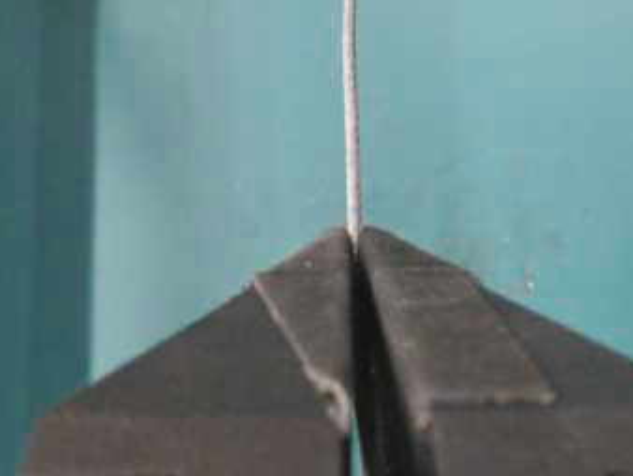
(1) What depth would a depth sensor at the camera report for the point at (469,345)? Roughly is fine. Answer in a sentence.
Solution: From the lens, the point at (469,345) is about 0.10m away.
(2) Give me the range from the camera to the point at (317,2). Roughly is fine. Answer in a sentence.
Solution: Relative to the camera, the point at (317,2) sits at a depth of 0.29m.
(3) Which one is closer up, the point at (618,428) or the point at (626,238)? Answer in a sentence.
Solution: Checking the point at (618,428) against the point at (626,238), the one with less depth is the point at (618,428).
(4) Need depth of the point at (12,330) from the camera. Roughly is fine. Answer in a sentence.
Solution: As far as I can tell, the point at (12,330) is 0.27m from the camera.
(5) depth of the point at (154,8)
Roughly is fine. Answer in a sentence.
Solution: In this image, the depth of the point at (154,8) is roughly 0.29m.
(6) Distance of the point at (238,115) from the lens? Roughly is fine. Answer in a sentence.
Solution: The estimated depth of the point at (238,115) from the camera is 0.29m.
